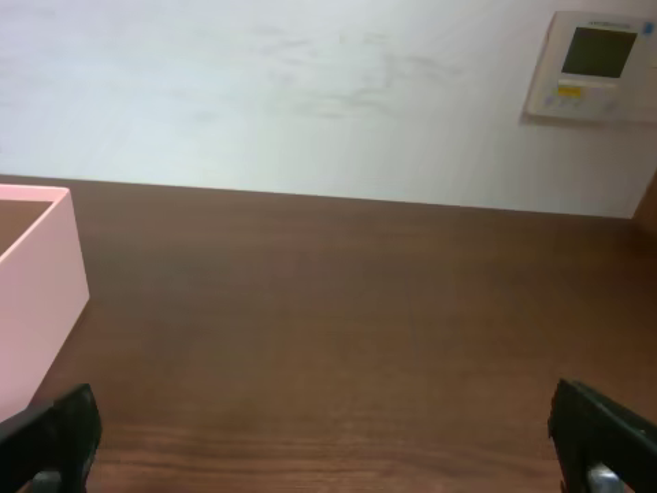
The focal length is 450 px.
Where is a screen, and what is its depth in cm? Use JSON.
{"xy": [600, 69], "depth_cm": 55.1}
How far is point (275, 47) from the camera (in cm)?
53.6
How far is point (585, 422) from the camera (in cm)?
8.2
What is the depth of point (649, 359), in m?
0.390
